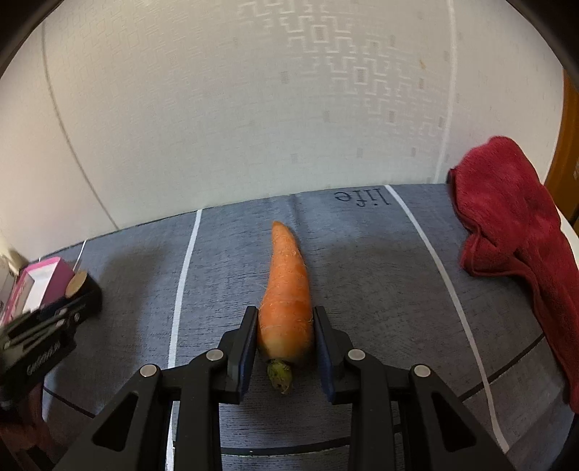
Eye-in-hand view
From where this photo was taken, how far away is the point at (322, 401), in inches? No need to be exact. It's roughly 4 inches from the lens.
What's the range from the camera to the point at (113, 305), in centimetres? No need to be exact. Around 15 centimetres.
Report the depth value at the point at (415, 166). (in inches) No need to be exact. Around 8 inches.
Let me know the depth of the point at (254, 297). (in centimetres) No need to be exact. It's about 14 centimetres away.
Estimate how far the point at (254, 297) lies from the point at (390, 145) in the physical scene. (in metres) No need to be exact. Somewhere around 0.18 metres.
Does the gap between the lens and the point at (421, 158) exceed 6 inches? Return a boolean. true
